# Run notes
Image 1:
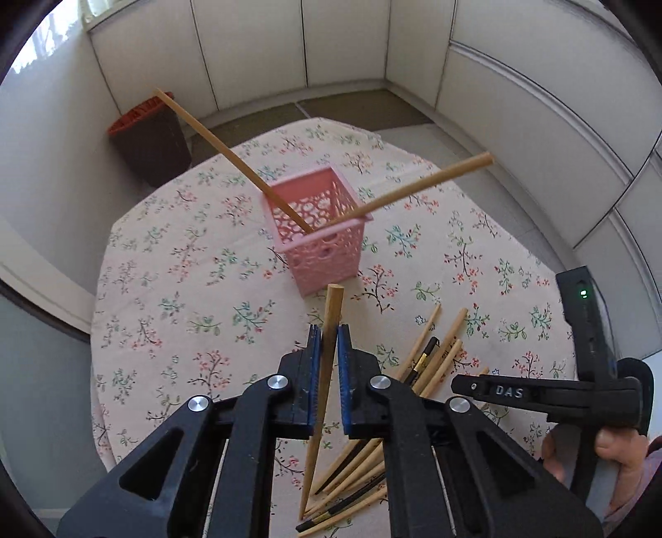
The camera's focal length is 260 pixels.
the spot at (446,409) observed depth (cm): 7
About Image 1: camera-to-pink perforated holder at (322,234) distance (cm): 19
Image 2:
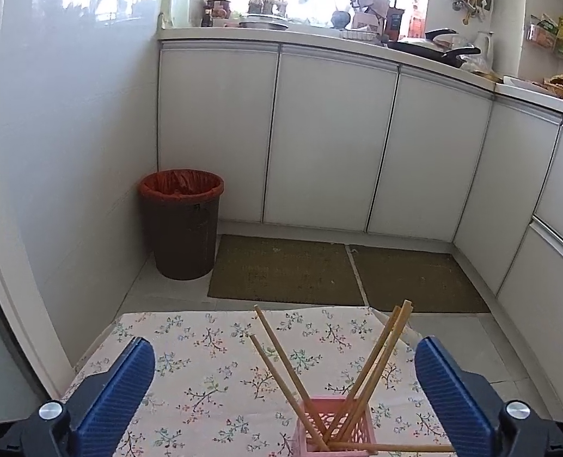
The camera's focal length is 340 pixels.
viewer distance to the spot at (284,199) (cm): 124
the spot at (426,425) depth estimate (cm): 39
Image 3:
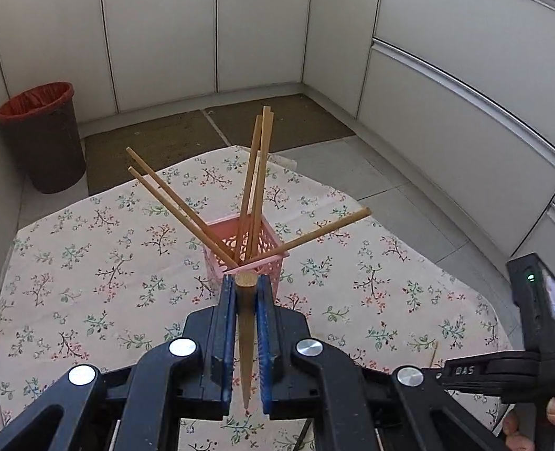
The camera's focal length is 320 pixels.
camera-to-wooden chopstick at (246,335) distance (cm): 12
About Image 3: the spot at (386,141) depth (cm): 107
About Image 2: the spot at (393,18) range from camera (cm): 136
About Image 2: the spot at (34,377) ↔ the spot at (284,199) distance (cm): 102
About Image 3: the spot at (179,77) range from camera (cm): 110
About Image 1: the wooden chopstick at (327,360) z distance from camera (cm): 12
